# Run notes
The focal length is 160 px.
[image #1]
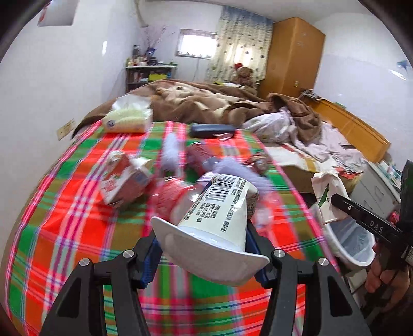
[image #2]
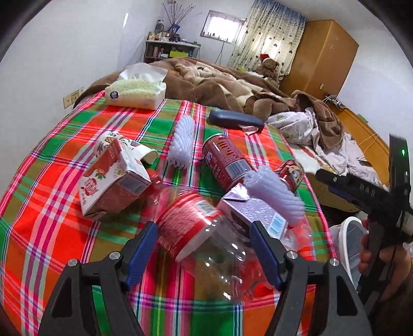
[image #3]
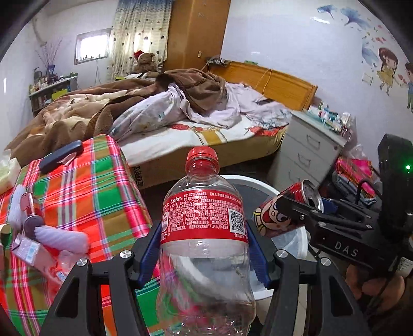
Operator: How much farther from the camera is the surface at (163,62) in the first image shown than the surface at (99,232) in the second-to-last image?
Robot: 182.4 cm
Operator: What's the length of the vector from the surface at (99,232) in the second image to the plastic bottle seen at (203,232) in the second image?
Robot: Roughly 11.4 cm
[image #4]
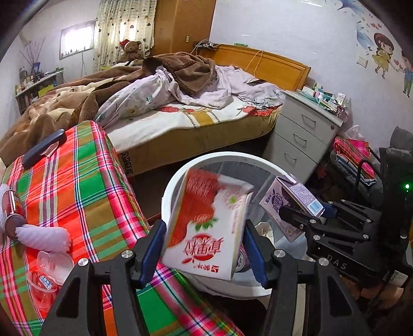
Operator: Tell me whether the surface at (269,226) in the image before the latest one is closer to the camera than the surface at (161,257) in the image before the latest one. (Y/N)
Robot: N
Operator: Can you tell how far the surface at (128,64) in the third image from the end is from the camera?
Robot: Roughly 133.1 cm
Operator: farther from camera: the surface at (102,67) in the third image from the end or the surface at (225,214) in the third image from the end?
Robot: The surface at (102,67) in the third image from the end
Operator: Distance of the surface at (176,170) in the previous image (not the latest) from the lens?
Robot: Roughly 67.2 cm
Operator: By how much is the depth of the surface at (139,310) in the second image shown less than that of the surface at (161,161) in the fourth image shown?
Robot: 52.1 cm
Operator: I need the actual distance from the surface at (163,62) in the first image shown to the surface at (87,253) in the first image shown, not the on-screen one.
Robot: Roughly 273.2 cm
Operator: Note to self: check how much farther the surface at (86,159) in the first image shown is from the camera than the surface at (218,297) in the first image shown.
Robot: Roughly 13.8 cm
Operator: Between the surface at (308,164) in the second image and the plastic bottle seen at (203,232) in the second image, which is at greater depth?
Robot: The surface at (308,164) in the second image
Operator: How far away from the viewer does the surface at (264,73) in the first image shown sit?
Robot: Roughly 205.2 cm
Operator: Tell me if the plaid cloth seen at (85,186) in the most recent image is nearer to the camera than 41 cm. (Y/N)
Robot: Y
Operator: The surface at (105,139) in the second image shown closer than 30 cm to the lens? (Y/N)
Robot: Y
